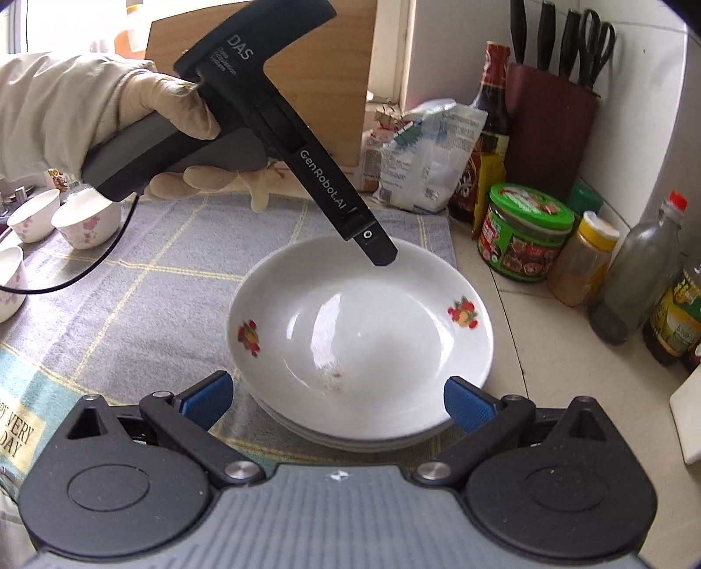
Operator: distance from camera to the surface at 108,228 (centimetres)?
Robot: 33.2cm
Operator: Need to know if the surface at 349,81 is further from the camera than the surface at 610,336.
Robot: yes
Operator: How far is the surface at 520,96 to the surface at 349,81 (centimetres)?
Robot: 21.5cm
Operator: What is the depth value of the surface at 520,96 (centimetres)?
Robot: 29.5cm
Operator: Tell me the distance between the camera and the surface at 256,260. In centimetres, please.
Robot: 32.2cm
